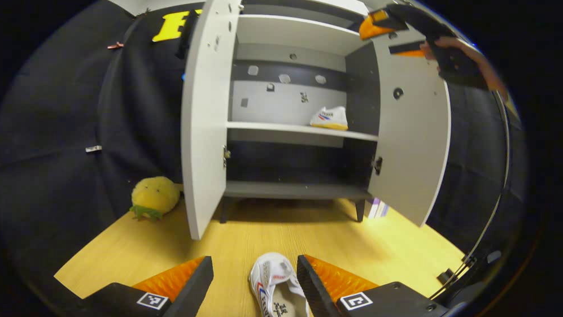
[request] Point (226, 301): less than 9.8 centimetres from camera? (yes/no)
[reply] no
